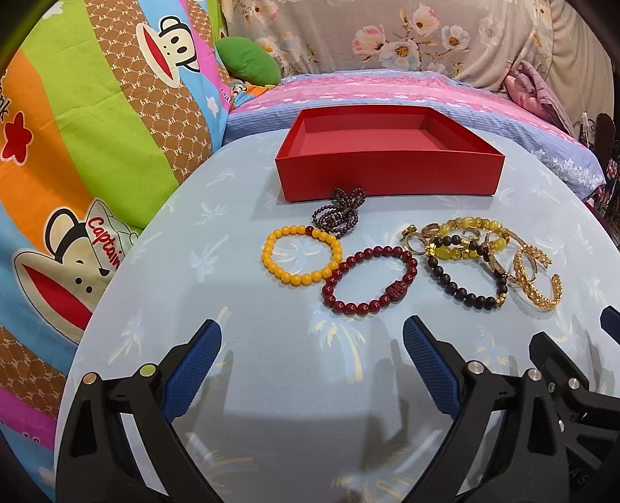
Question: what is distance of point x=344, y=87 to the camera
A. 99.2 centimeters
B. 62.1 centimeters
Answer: B

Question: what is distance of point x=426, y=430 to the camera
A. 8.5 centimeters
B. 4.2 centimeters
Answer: A

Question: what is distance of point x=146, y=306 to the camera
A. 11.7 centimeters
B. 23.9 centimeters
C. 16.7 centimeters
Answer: C

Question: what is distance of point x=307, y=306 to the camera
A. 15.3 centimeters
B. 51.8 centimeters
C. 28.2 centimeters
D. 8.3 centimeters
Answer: A

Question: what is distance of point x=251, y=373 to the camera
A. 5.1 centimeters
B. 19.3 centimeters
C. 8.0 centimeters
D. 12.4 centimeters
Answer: D

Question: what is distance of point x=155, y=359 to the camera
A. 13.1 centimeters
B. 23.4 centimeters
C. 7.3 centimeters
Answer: A

